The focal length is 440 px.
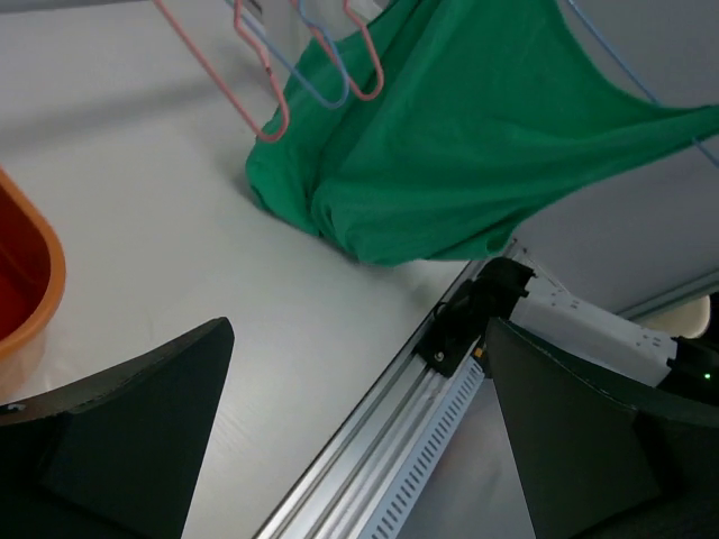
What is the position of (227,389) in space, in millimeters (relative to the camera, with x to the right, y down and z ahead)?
(-151, 127, 495)

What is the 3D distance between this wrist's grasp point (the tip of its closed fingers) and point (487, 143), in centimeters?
38.5

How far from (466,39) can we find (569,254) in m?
0.58

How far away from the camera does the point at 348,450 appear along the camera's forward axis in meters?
0.53

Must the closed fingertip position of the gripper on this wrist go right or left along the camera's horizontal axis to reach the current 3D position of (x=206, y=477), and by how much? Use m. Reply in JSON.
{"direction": "left", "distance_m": 0.156}

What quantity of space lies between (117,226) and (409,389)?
42.8 centimetres

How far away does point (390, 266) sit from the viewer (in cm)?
70.9

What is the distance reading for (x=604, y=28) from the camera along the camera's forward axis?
0.64 m

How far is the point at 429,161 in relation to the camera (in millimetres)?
515

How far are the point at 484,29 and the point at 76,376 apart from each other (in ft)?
1.70

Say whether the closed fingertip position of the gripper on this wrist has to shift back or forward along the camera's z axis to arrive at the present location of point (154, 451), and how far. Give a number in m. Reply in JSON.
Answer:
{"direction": "back", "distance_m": 0.053}

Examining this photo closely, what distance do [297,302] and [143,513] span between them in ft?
1.65

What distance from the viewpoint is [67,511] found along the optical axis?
0.230ft

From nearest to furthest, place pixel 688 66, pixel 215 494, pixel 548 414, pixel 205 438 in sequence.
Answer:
pixel 548 414 → pixel 205 438 → pixel 215 494 → pixel 688 66

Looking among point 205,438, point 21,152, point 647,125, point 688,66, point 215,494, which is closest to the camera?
point 205,438

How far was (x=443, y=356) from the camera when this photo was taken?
25.78 inches

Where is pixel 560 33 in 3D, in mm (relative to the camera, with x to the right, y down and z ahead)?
(177, -217, 388)

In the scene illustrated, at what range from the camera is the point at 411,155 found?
520 mm

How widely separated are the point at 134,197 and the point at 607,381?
58.0 cm

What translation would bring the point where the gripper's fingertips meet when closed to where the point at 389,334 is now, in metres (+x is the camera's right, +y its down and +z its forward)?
(0.042, 0.067, 0.495)

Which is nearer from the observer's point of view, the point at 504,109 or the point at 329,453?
the point at 504,109

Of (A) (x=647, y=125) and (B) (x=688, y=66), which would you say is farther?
(B) (x=688, y=66)

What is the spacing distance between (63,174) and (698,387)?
78.0 centimetres

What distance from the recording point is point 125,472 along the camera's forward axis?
0.279 ft

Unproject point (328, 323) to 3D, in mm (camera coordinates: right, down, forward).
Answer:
(-45, 64, 601)

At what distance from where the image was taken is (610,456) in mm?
76

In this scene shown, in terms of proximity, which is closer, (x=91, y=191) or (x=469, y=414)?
(x=91, y=191)
